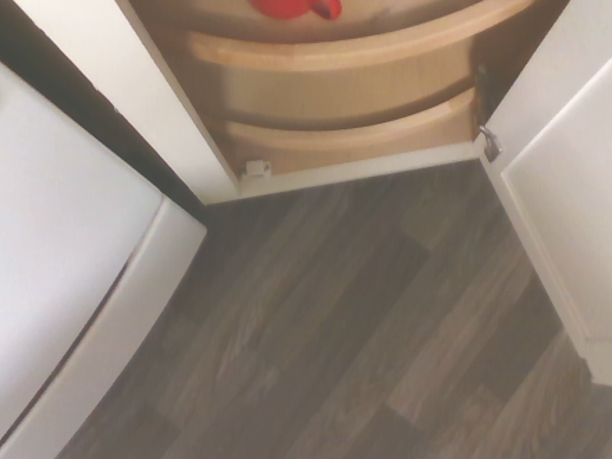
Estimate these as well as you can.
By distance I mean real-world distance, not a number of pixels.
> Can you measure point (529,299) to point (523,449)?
~0.7 feet
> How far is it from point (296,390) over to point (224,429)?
~0.4 feet
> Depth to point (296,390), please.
~4.0 feet
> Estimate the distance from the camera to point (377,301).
~4.0 feet
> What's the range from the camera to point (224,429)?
~3.9 feet
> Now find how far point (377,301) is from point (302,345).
~0.4 feet
